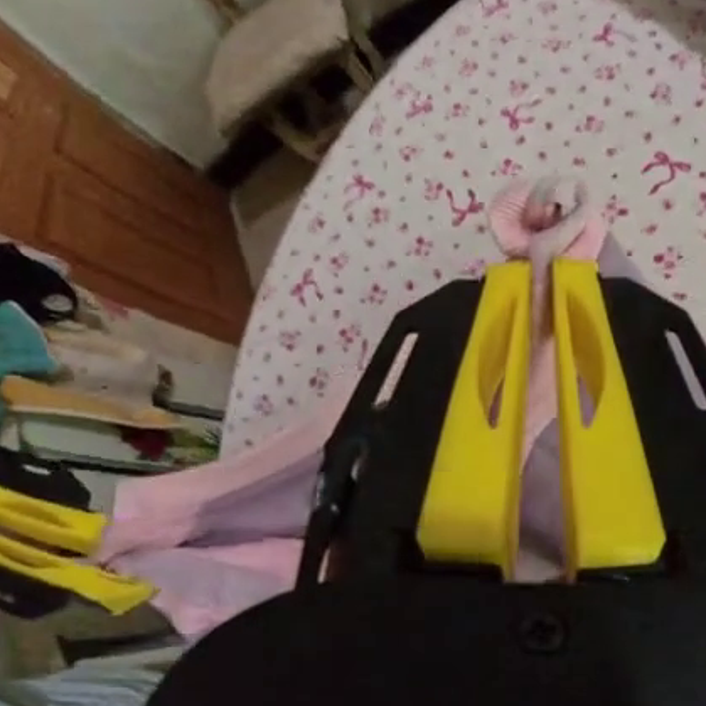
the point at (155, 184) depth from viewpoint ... 154.9 cm
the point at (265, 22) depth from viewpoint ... 118.6 cm
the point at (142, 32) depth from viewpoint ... 129.2 cm
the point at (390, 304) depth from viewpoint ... 32.6 cm
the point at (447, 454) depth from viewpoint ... 7.5 cm
